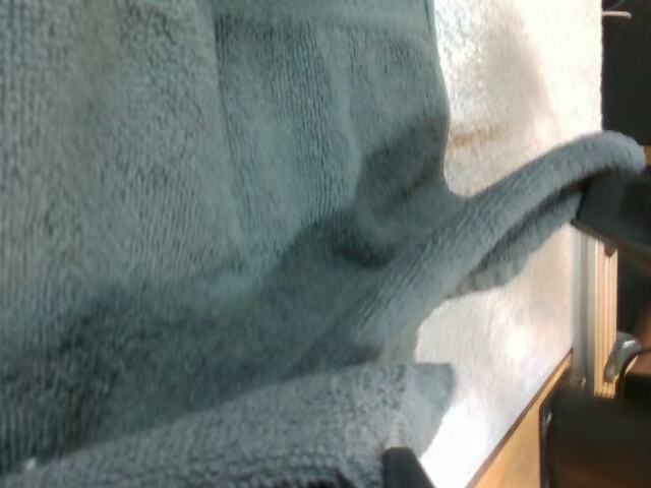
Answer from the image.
- Guess how far the towel near [253, 202] is from the lens. Use a full sentence.
- From the viewpoint of this photo, the towel near [253, 202] is 13.2 cm away.
- Which is the more faraway one, the spot at [212, 311] or the spot at [460, 405]? Use a full sentence.
- Ranking the spot at [212, 311] and the spot at [460, 405] by depth, the farther comes out as the spot at [460, 405].
- Give me the depth of the spot at [464, 451]. Use a full sentence.
- From the look of it, the spot at [464, 451] is 36.2 cm from the camera.
- How far off is the towel near [253, 202] from the spot at [464, 451]? Use a full sentence.
- The real-world distance between the spot at [464, 451] and the towel near [253, 202] is approximately 27.7 cm.
- I wonder if the spot at [217, 80] is further away from the camera than the spot at [436, 52]. Answer yes or no.
- No.
